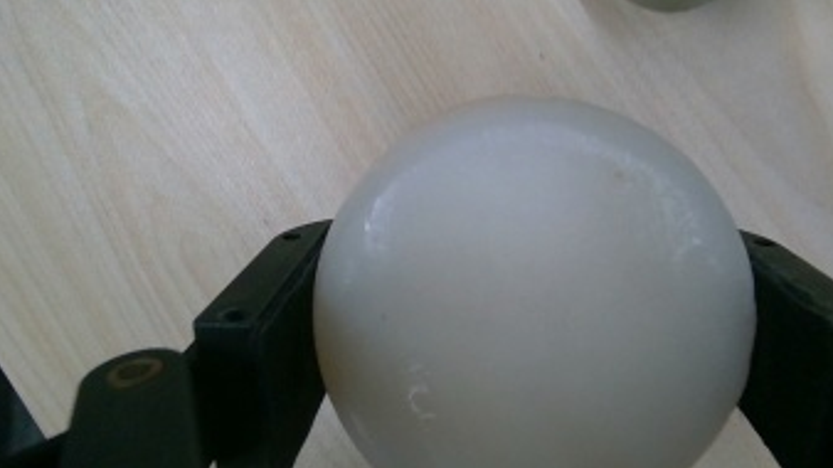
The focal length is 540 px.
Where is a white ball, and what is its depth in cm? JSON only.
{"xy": [536, 309], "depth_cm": 7.2}
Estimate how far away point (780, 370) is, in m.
0.08
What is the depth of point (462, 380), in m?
0.07
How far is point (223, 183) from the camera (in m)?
0.16
